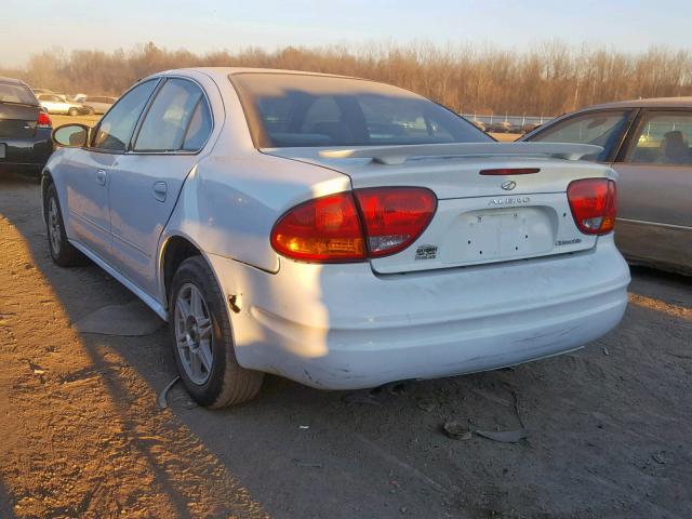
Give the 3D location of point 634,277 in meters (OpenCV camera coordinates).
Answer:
(2.46, 0.15, 5.37)

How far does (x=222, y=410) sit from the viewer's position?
291 cm

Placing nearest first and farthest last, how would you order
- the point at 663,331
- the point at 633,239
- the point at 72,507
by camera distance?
the point at 72,507 → the point at 663,331 → the point at 633,239

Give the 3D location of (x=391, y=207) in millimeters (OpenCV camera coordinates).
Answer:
(167, -191, 2297)

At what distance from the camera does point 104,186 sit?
3949 millimetres

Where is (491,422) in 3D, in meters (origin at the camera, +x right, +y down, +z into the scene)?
(0.66, 0.74, 2.88)

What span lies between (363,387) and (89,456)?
3.77 ft

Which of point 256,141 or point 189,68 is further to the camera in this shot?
point 189,68

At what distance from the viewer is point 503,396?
3143 mm

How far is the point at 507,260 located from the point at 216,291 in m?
1.22

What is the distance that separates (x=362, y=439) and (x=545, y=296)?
98cm

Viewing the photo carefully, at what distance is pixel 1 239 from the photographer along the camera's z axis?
6.25m

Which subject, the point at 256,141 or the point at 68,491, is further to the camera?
the point at 256,141

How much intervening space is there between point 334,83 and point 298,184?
5.08 feet

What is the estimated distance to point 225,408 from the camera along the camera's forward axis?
2.91 meters

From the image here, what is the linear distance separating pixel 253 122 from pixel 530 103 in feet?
249

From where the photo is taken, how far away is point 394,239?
2312 mm

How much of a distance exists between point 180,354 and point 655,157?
408 centimetres

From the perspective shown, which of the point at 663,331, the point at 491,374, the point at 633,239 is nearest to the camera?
the point at 491,374

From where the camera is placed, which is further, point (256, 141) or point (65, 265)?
point (65, 265)

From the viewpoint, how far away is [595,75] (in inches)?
2773

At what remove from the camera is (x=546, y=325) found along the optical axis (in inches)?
101

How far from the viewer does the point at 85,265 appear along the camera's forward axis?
534cm
